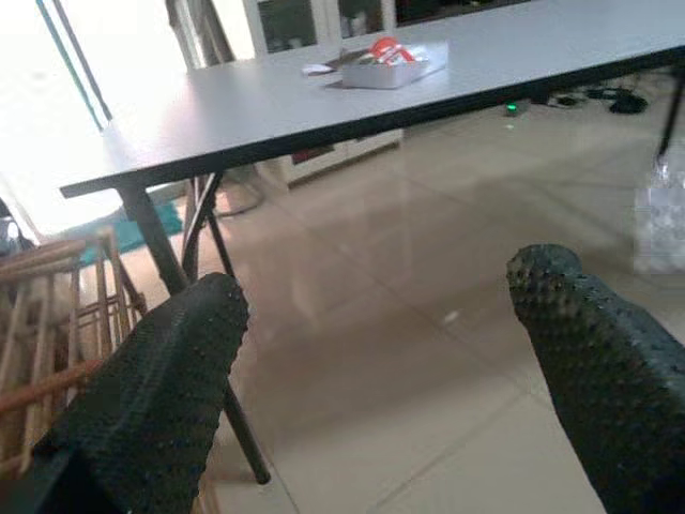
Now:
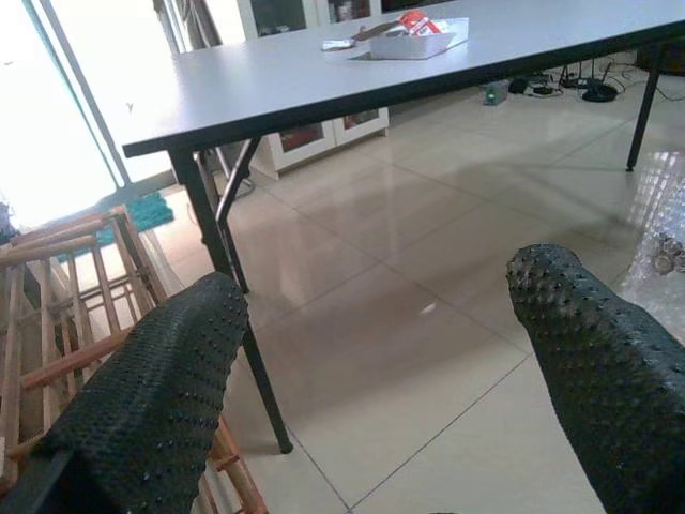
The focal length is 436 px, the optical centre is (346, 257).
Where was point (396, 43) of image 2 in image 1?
[365, 72]
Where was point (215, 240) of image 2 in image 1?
[176, 274]
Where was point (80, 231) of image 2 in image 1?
[64, 254]
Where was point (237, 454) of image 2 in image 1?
hidden
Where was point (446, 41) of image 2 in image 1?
[419, 69]
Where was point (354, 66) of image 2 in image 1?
[328, 95]
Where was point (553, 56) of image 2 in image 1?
[532, 86]
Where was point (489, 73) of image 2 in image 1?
[459, 105]
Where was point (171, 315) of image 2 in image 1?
on the gripper
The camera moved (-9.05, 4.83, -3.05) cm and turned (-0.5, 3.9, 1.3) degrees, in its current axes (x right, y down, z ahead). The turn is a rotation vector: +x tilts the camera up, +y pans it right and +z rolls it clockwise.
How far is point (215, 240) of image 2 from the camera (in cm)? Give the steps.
In image 1: (176, 274)
Lens distortion: small
With the camera's turn undone = (176, 274) rotated by (0.5, -3.9, -1.3) degrees = (141, 275)
Shift in x = 141 - 215 = -74 px
Pixels from centre = 141 - 346 = -205 px
Depth = (focal length × move right - pixels from centre × move ahead) / shift = (436 × (-9.05) - (-205) × (-3.05)) / (-74) = (-3945.8 - 625.25) / (-74) = -4571.05 / (-74) = 61.8 cm
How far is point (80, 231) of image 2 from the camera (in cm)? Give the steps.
In image 1: (64, 254)
Lens distortion: small
With the camera's turn undone = (64, 254) rotated by (0.5, -3.9, -1.3) degrees = (20, 257)
Shift in x = 20 - 80 = -60 px
Pixels from centre = 20 - 346 = -326 px
Depth = (focal length × move right - pixels from centre × move ahead) / shift = (436 × (-9.05) - (-326) × (-3.05)) / (-60) = (-3945.8 - 994.3) / (-60) = -4940.1 / (-60) = 82.3 cm
